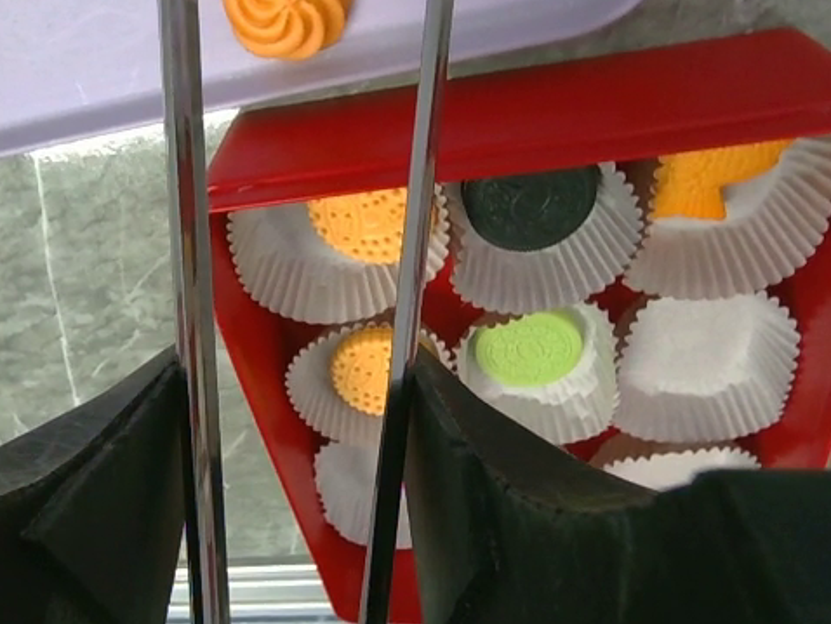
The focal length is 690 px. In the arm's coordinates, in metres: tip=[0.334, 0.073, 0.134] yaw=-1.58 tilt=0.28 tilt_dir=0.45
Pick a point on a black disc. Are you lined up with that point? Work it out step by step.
Black disc: pixel (524, 212)
Spot straight below the gripper: (333, 208)
Gap right in the picture ≈ 0.062 m
Gap up in the picture ≈ -0.024 m
Picture right, in the arm's axes = (cos(yaw), sin(yaw)) = (cos(-1.58), sin(-1.58)) = (-0.009, -1.000)
Picture up, in the arm's axes = (-sin(yaw), cos(yaw)) = (1.000, -0.009)
Move = gap right × picture right + gap up × picture up = 0.062 × (-0.009, -1.000) + (-0.024) × (1.000, -0.009) = (-0.025, -0.062) m
Goal = tip + move = (0.334, 0.073) + (-0.025, -0.062) = (0.309, 0.011) m
Distance to move = √((-0.025)² + (-0.062)²) = 0.067 m
Lined up (within 0.02 m)? 0.067 ≥ 0.02, so no
